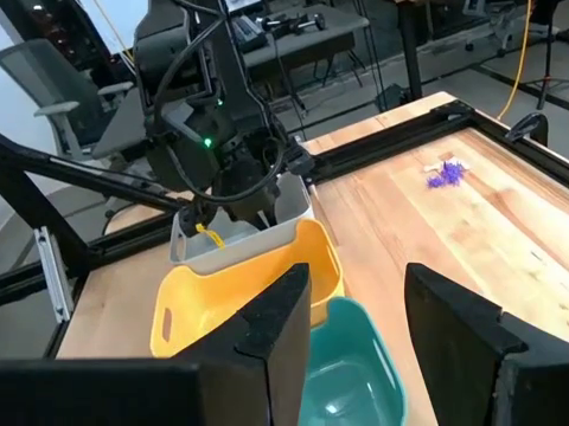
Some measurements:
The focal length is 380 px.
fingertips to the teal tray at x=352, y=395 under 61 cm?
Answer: yes
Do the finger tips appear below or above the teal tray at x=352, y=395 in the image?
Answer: above
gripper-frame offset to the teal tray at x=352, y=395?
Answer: right: 1.3 cm, down: 23.6 cm, forward: 18.3 cm
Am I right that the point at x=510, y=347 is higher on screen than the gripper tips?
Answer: no
